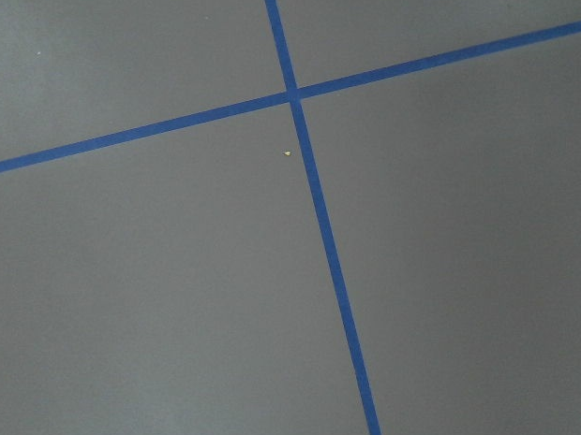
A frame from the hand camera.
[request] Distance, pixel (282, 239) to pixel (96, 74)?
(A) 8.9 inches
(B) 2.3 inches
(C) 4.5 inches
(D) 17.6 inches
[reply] A
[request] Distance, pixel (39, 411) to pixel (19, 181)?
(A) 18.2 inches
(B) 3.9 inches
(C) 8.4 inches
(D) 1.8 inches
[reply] C
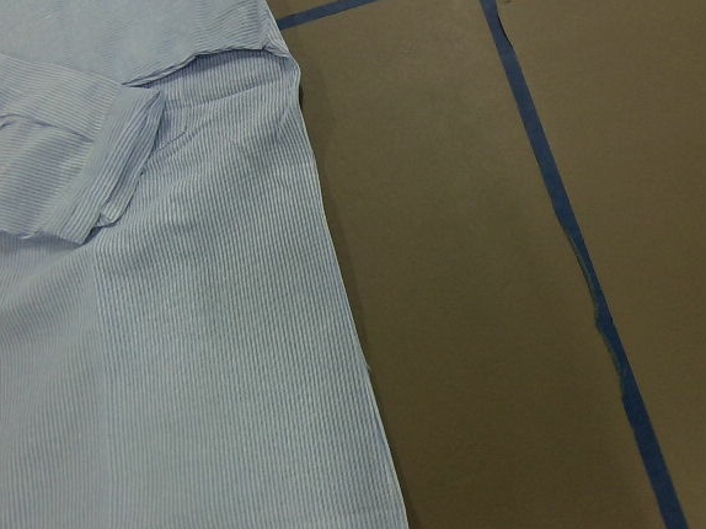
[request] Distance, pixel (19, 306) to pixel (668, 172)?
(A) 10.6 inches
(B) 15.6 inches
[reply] B
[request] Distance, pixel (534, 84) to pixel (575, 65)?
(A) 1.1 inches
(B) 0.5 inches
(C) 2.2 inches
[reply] A
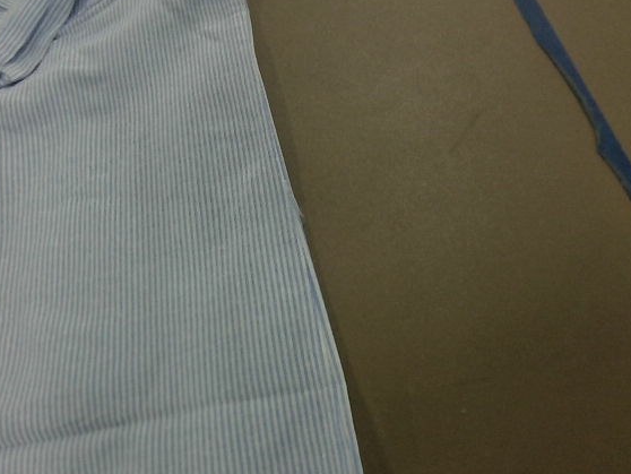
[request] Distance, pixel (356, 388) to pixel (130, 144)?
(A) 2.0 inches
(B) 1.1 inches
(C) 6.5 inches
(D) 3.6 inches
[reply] C
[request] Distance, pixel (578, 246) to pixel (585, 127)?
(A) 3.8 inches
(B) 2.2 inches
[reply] B
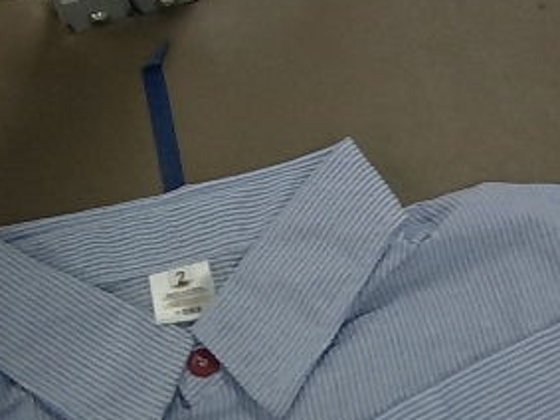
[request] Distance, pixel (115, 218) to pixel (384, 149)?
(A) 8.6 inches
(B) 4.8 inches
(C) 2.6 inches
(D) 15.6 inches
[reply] B
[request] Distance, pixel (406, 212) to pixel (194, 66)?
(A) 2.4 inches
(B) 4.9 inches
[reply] B
